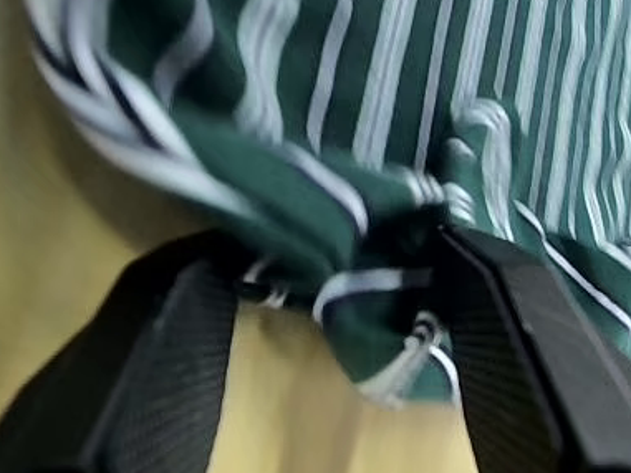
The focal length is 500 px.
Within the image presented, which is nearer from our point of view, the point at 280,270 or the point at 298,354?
the point at 280,270

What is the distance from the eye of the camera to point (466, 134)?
0.470ft

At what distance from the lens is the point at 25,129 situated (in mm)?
79

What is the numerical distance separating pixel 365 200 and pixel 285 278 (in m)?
0.021

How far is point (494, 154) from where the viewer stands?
15.2cm

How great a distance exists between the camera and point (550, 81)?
187mm

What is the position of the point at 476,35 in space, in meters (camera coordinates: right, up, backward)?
(0.049, 0.061, -0.152)

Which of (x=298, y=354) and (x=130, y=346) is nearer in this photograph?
(x=130, y=346)

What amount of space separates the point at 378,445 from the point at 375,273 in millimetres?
73

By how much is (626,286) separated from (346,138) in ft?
0.436

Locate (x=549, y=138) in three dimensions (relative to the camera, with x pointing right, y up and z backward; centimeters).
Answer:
(8.4, 3.6, -18.5)

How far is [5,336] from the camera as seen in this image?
0.082 meters

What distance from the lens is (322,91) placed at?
10.6 centimetres

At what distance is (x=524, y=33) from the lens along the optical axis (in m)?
0.175

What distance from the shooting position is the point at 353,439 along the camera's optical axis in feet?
0.454

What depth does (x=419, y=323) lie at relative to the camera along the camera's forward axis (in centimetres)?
9.8

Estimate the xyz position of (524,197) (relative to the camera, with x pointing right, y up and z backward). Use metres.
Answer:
(0.069, 0.013, -0.171)

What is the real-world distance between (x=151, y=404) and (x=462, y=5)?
13.7 centimetres

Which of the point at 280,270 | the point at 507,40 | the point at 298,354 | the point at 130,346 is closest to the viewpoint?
the point at 130,346

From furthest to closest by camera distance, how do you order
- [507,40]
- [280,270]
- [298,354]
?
[507,40] → [298,354] → [280,270]

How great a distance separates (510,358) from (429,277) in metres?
0.027

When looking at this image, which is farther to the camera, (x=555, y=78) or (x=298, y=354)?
(x=555, y=78)

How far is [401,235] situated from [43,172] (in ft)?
0.212
